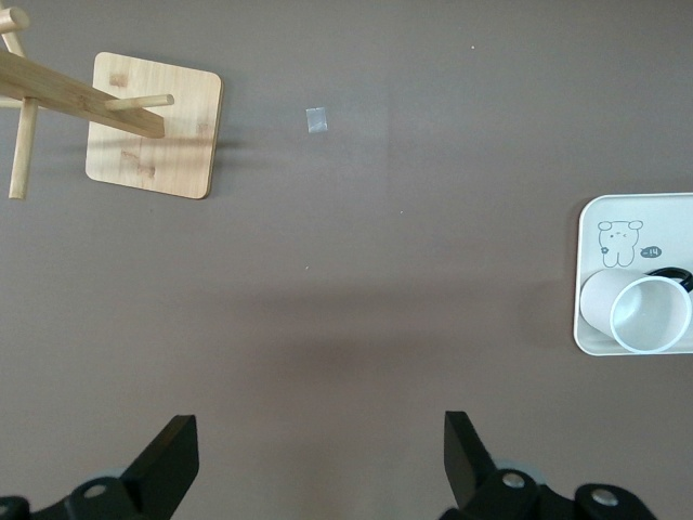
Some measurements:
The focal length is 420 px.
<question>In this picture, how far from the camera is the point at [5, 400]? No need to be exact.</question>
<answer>Around 60 cm.</answer>
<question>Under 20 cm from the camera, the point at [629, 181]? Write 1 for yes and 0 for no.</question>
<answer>0</answer>
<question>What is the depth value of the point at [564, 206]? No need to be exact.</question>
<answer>Around 55 cm.</answer>
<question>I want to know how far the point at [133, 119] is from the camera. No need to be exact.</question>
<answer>Around 47 cm.</answer>
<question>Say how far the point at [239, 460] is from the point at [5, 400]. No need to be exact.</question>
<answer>Around 35 cm.</answer>
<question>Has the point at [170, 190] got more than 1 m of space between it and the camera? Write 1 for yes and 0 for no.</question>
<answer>0</answer>
